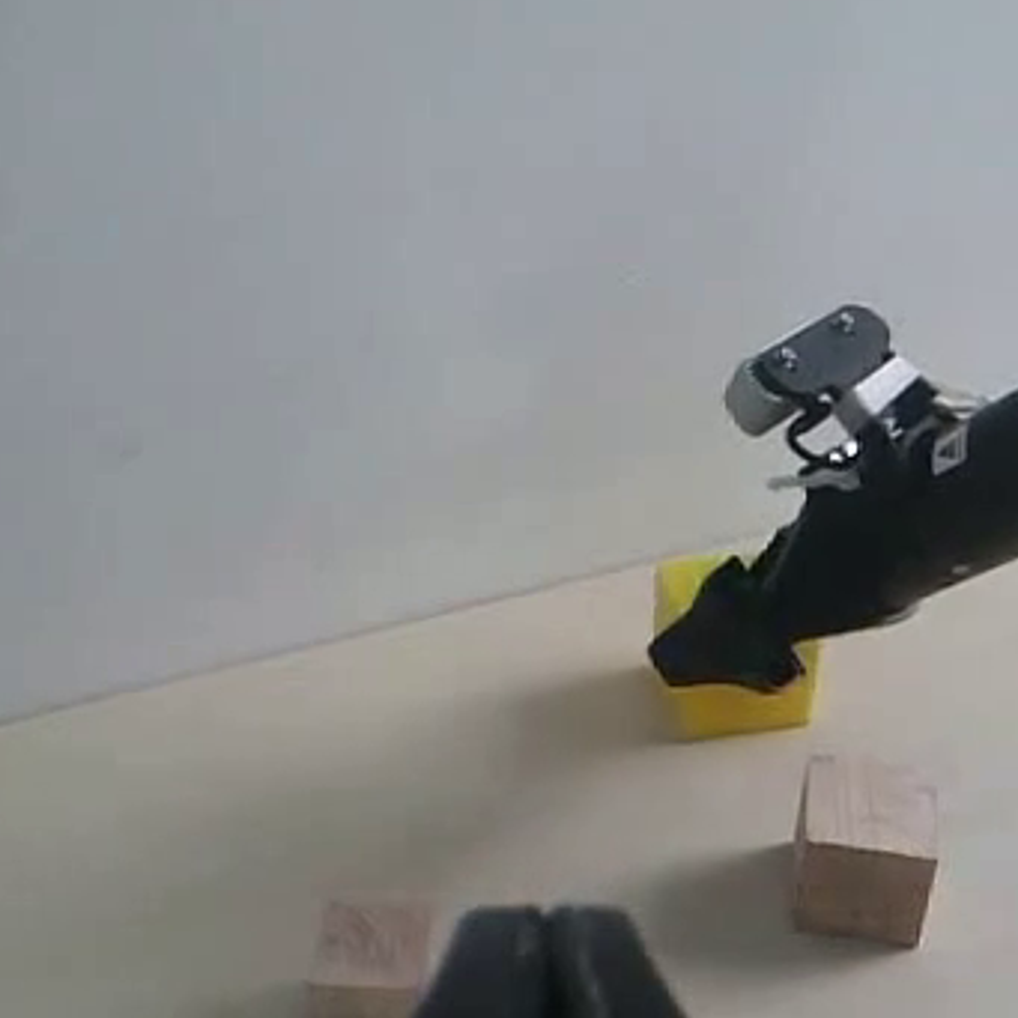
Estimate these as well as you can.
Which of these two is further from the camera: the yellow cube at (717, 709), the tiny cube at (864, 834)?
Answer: yellow cube
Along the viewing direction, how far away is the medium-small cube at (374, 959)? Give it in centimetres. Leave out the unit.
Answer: 51.0
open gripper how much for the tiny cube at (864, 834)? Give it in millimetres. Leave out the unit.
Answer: 51
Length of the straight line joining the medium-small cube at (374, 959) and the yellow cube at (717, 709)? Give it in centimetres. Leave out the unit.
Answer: 21.4
